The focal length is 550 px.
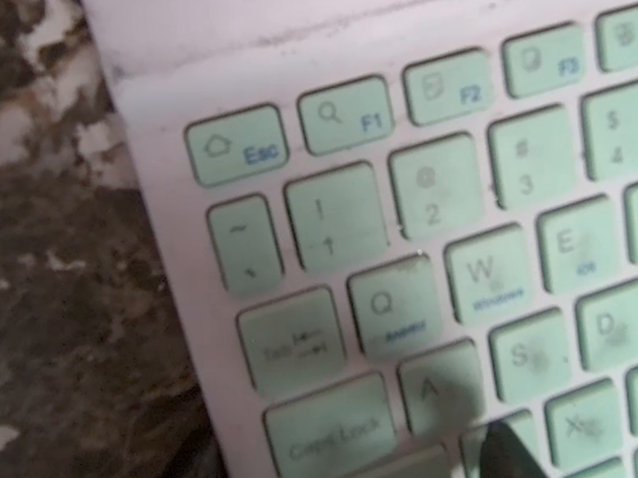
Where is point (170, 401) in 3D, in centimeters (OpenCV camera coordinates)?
(-2.5, 2.5, 10.0)

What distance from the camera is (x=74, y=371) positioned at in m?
0.096

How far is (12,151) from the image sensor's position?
8.3 cm

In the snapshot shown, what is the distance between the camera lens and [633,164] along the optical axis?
8.9 centimetres

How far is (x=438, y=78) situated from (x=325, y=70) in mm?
18

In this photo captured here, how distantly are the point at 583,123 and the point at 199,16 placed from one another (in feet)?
0.204

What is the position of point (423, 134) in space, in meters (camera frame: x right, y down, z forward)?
(0.016, -0.015, 0.084)

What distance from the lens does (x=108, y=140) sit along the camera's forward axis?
0.277ft

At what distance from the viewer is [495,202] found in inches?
3.47

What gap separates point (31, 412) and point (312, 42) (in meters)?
0.072

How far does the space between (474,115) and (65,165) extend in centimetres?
6.3

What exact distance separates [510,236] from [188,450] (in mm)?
60

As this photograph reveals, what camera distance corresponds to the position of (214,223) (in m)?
0.084

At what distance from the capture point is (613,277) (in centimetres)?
9.5

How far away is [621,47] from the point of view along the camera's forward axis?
0.083 m

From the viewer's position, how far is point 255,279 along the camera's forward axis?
0.288 feet

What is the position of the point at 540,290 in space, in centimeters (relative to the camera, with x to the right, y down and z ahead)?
(3.7, 0.8, 9.4)

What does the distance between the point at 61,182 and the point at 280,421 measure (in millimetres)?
49
